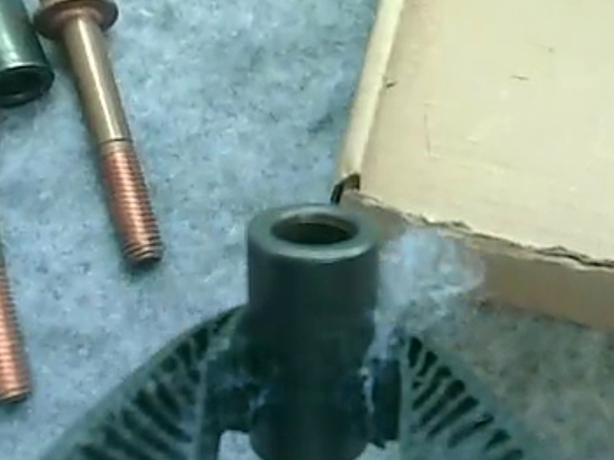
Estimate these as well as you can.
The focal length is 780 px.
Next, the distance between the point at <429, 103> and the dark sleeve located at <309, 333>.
About 11.2 cm.
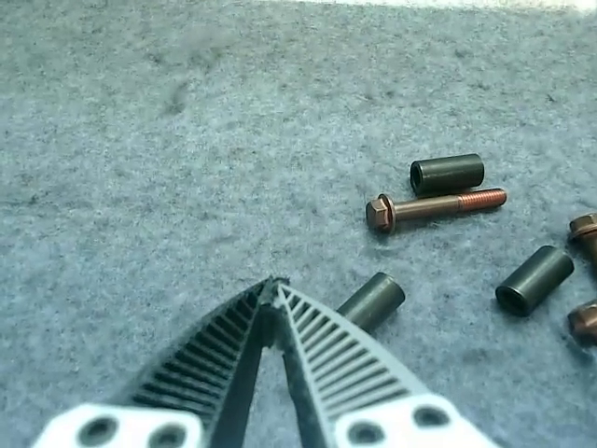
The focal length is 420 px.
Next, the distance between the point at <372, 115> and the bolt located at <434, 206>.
About 7.4 cm.
